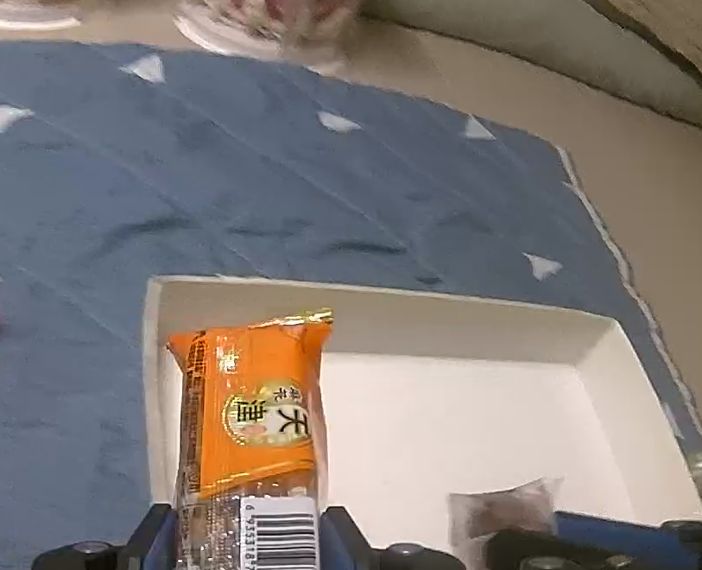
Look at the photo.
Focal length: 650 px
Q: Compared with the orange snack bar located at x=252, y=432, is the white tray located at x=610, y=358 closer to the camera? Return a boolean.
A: false
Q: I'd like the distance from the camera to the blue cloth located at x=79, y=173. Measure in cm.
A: approximately 40.7 centimetres
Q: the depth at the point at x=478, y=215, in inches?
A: approximately 21.8 inches
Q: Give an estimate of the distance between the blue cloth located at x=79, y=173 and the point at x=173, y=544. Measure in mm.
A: approximately 344 millimetres
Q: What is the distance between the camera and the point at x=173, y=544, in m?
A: approximately 0.125 metres
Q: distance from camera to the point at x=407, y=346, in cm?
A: approximately 39.9 centimetres
